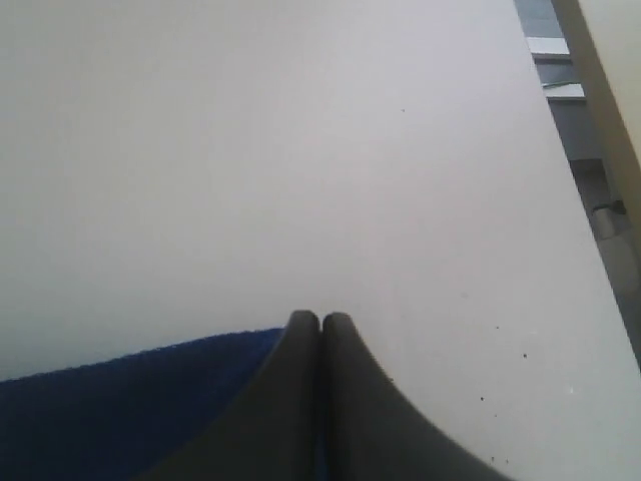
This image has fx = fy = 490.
Prompt: What depth would a depth sensor at the camera report for pixel <33, 58>?
[1] 4.7 inches
[2] 9.8 inches
[3] 20.4 inches
Response: 2

Prompt: What depth would a depth sensor at the camera report for pixel <373, 171>?
[1] 7.1 inches
[2] 17.4 inches
[3] 11.1 inches
[4] 27.3 inches
Response: 3

Prompt: What depth would a depth sensor at the camera report for pixel <111, 298>?
[1] 20.2 inches
[2] 13.3 inches
[3] 8.7 inches
Response: 3

Prompt: What depth would a depth sensor at the camera report for pixel <583, 134>?
[1] 27.2 inches
[2] 15.7 inches
[3] 47.0 inches
[4] 81.3 inches
Response: 2

